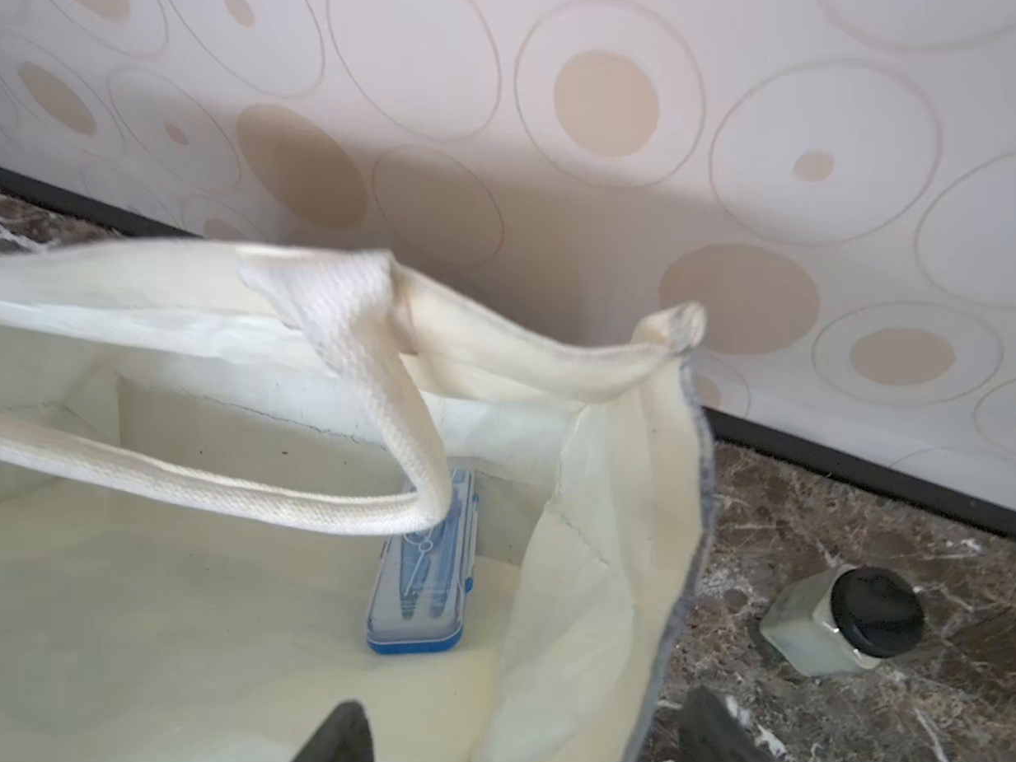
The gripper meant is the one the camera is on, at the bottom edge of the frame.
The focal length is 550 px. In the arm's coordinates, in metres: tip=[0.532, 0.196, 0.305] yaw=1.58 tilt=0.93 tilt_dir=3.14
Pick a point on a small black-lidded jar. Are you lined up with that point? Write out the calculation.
Small black-lidded jar: at (839, 619)
Going straight down, the gripper lands at: (516, 713)
Error right in the image ≈ 0.171 m
Error up in the image ≈ 0.044 m
Image right, in the arm's axes = (cos(yaw), sin(yaw)) = (cos(1.58), sin(1.58)) = (-0.009, 1.000)
Image up, in the arm's axes = (-sin(yaw), cos(yaw)) = (-1.000, -0.009)
Move = error right * image right + error up * image up = 0.171 * (-0.009, 1.000) + 0.044 * (-1.000, -0.009) = (-0.046, 0.171) m
Target = tip + move = (0.532, 0.196) + (-0.046, 0.171) = (0.486, 0.367) m
Length of the move = sqrt((-0.046)^2 + 0.171^2) = 0.177 m
Lined up (within 0.02 m)? 0.177 >= 0.02, so no
